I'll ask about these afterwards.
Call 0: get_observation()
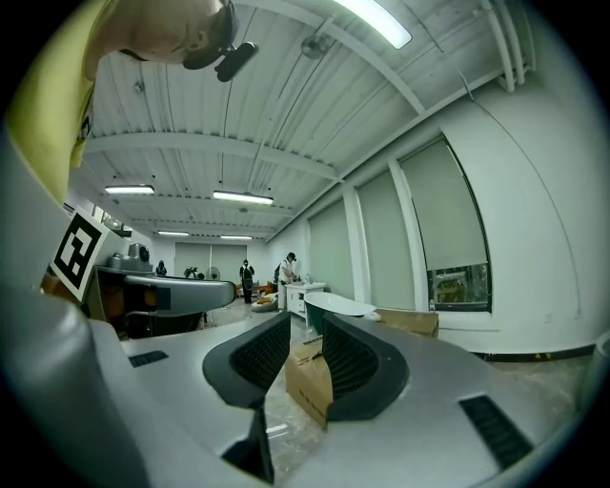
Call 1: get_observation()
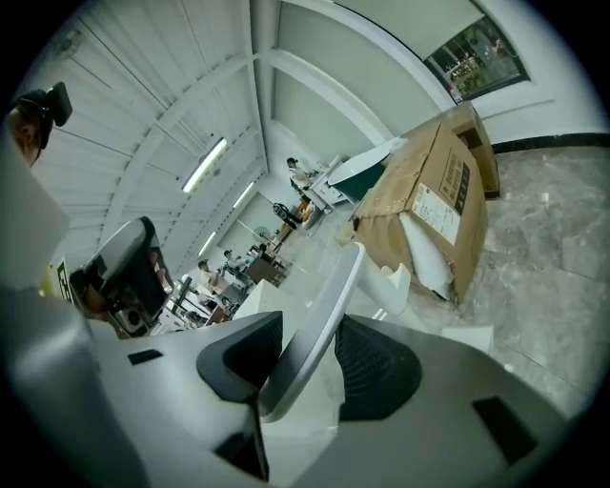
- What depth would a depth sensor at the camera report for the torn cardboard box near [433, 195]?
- Depth: 0.31 m.
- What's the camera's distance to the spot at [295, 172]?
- Looks like 3.03 m.
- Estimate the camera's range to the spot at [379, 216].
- Close to 0.43 m.
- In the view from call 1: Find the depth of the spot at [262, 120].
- 2.61 m, roughly.
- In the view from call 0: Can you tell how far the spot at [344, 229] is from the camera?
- Its depth is about 2.69 m.
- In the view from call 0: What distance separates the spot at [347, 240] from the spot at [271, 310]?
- Roughly 2.66 m.
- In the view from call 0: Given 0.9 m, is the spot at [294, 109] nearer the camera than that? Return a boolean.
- False
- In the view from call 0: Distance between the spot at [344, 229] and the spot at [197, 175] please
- About 2.95 m apart.
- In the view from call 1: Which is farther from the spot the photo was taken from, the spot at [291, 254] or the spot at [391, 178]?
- It's the spot at [291, 254].
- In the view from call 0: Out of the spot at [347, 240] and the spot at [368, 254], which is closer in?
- That's the spot at [368, 254].
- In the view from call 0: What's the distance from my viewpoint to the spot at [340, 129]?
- 1.62 m.
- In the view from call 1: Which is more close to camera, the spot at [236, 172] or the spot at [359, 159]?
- That's the spot at [359, 159].
